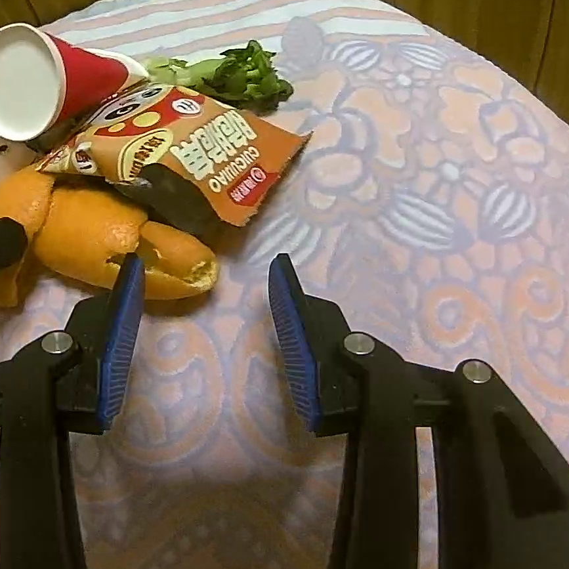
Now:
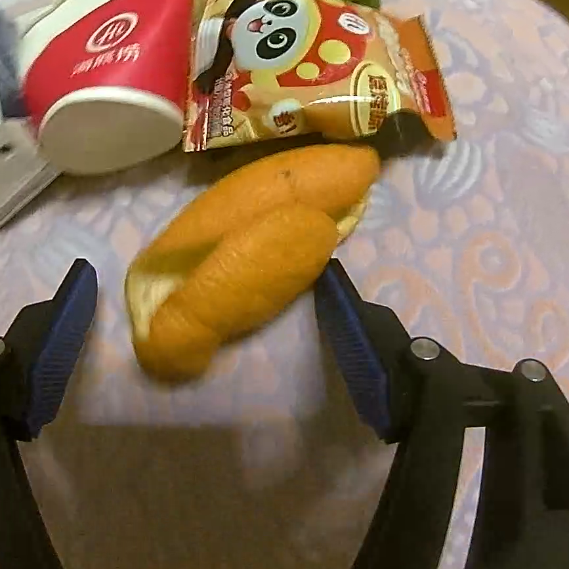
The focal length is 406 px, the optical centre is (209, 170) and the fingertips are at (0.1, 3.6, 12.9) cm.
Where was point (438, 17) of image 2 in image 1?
[348, 94]
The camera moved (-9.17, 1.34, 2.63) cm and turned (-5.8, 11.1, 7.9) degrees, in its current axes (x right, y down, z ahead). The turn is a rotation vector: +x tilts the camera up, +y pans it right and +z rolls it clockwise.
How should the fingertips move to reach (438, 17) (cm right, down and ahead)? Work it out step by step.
Match in image 1: (348, 94)
Lens distortion: too large to triangulate
Depth ~ 17.3 cm
Right of the camera ~ 11.7 cm
Down from the camera ~ -7.8 cm
From the fingertips = (right, down, depth) - fingertips = (11.7, -7.8, 17.3) - (0.1, 3.6, 12.9) = (11.6, -11.4, 4.4) cm
If I closed now, would that point be between the fingertips? no
